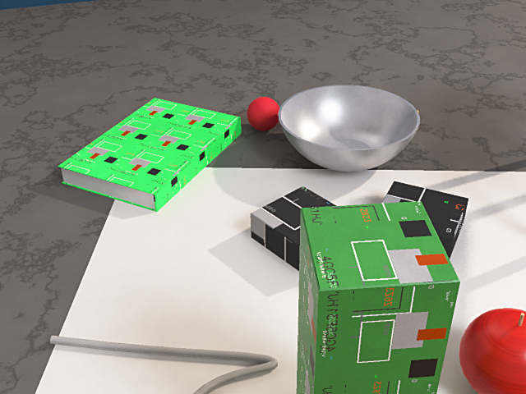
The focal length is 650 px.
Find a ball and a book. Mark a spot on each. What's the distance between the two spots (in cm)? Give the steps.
Ball: at (263, 113), depth ≈ 80.4 cm
Book: at (151, 153), depth ≈ 74.4 cm
Gap across the image ≈ 13.9 cm
Depth gap = 80.4 - 74.4 = 6.0 cm
Straight-line distance = √(gap across the image² + depth gap²) = √(13.9² + 6.0²) = 15.1 cm
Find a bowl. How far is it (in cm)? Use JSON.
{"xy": [348, 125], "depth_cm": 81.5}
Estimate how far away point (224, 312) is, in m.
0.566
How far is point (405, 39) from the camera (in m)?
1.084
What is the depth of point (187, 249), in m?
0.638
